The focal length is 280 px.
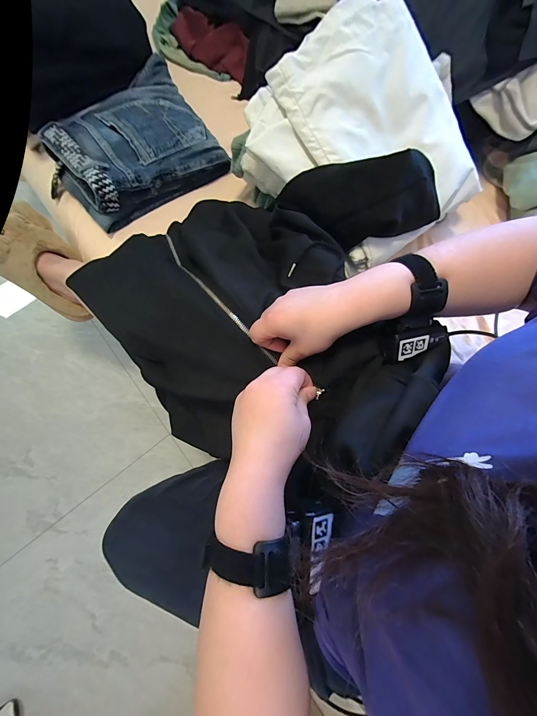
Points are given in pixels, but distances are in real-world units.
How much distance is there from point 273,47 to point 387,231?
0.602 metres

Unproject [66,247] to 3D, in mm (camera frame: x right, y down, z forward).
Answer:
(-437, -239, 600)

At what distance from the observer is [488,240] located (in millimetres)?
265

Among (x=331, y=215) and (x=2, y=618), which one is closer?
(x=331, y=215)

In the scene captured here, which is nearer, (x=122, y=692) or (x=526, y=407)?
(x=526, y=407)

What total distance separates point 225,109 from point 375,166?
514mm

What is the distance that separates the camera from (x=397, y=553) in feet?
0.546

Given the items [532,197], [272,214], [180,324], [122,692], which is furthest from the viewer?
[122,692]

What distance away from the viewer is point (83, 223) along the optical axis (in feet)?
1.984

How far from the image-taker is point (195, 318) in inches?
13.51

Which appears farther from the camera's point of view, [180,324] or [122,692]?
[122,692]

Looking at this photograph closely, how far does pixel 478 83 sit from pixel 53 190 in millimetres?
889

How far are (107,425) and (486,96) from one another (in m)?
1.276

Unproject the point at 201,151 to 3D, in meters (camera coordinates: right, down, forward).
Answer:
(-0.140, -0.432, 0.580)

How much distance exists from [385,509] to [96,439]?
100.5 centimetres

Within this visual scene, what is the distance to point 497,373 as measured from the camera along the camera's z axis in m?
0.205

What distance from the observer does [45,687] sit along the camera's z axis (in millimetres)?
755

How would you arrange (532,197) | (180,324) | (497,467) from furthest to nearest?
(532,197)
(180,324)
(497,467)

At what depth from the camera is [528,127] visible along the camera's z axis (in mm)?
527

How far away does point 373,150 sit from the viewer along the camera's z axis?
451 mm

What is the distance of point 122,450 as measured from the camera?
926mm

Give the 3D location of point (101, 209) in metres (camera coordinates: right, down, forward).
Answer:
(-0.334, -0.296, 0.554)

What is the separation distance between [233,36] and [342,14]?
1.293 feet
